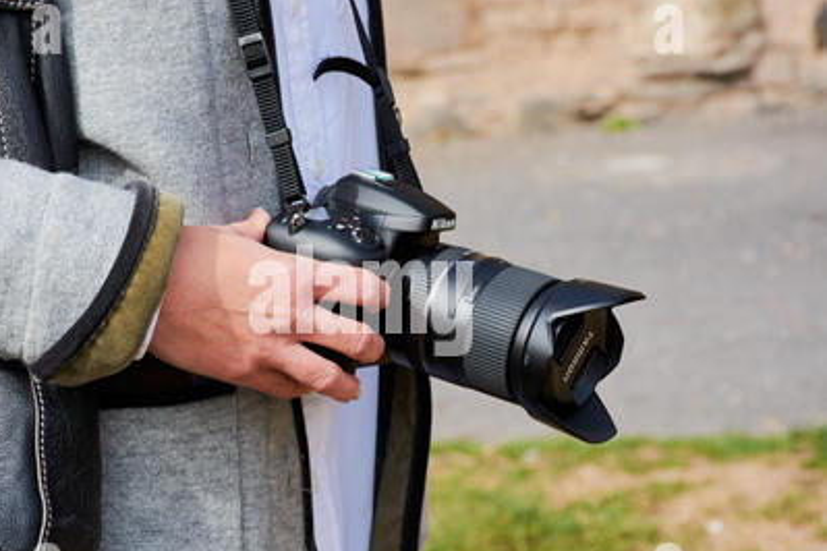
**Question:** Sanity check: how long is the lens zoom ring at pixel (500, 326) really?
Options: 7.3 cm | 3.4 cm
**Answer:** 7.3 cm

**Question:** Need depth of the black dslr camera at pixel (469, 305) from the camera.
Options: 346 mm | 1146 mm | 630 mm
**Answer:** 1146 mm

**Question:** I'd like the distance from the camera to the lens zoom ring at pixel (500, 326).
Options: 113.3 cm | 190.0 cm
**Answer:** 113.3 cm

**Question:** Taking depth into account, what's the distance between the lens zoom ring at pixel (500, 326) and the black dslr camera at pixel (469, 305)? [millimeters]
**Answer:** 24 mm

